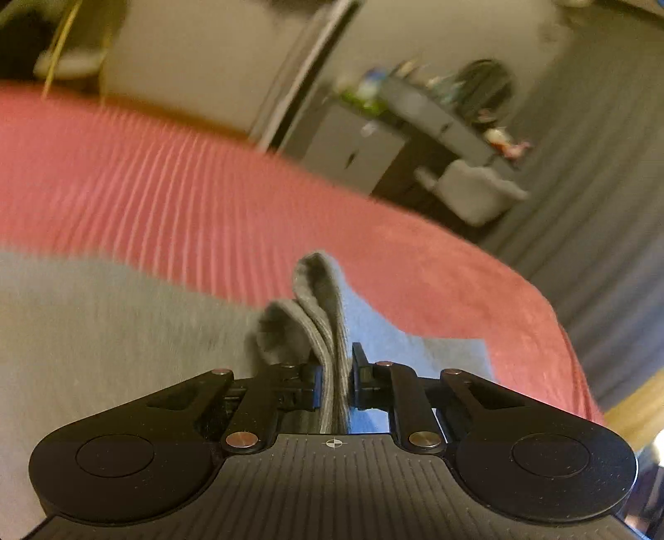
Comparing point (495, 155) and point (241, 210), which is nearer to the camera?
point (241, 210)

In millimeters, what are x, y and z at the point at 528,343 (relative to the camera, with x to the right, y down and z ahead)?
(403, 141, 559)

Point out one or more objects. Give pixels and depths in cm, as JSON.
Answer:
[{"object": "cabinet", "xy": [352, 149], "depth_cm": 136.8}]

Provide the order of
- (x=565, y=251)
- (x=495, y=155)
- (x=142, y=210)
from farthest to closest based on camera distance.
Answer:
(x=495, y=155) → (x=565, y=251) → (x=142, y=210)

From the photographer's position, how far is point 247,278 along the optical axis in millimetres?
281

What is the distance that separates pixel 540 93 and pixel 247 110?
1899 mm

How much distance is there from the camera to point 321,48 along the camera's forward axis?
1.135 m

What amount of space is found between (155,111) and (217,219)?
1.633 meters

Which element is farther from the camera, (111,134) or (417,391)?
(111,134)

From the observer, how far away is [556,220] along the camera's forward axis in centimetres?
131.9

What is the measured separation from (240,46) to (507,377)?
1765 millimetres

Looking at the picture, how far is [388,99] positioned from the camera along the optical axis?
1384mm

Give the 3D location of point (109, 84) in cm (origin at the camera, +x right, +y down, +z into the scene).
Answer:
(-127.7, -107.7, 112.2)

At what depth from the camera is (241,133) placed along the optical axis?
160.0 cm

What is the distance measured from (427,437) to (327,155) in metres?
1.442

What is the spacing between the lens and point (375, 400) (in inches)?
4.01

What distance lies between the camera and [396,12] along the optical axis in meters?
1.153

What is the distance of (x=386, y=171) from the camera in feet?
5.080
